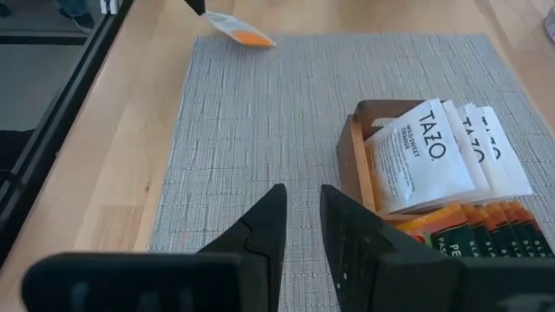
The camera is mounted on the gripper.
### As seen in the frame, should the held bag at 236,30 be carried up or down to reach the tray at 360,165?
down

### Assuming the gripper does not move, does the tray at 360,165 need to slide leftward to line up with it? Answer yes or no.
Yes

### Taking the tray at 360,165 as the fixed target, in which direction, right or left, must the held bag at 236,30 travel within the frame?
right

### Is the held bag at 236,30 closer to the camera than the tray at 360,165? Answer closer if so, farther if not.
farther

